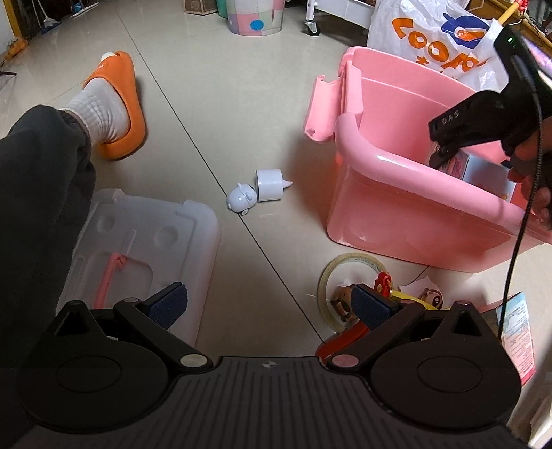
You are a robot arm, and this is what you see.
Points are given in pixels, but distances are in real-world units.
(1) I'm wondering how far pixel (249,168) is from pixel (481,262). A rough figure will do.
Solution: approx 32 cm
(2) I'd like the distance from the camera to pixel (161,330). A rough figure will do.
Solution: 7 cm.
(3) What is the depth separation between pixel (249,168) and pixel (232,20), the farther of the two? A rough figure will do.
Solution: Estimated 21 cm.
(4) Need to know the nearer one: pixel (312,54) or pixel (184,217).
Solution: Pixel (184,217) is closest.
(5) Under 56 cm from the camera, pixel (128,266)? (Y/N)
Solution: Y.
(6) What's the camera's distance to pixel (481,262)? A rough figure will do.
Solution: 23 cm from the camera.
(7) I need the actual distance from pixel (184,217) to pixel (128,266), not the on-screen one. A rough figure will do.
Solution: 8 cm
